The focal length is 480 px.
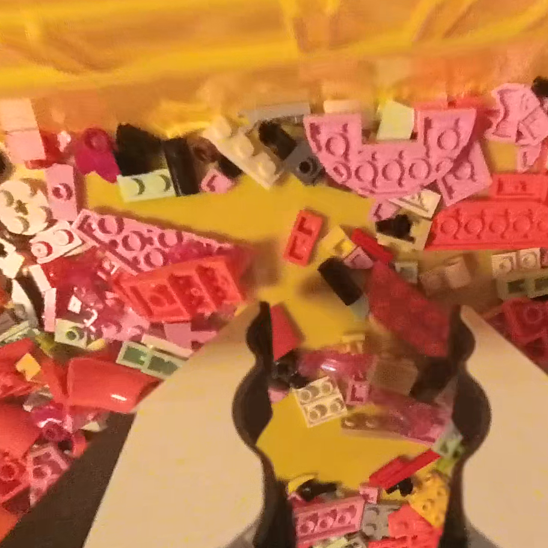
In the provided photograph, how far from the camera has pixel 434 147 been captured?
0.146 m

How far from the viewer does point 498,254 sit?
15.8 centimetres

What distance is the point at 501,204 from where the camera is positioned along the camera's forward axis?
150mm

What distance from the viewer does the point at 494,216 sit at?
0.152 meters

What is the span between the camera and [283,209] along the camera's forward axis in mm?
165

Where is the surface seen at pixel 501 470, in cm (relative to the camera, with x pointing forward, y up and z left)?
(7.0, -3.2, -3.8)

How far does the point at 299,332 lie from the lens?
17.1cm

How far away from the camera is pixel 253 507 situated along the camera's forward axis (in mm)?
71

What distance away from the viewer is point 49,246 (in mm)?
172

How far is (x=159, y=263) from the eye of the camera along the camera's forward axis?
169mm

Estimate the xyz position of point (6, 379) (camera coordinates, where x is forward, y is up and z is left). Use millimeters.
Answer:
(173, -37, 83)
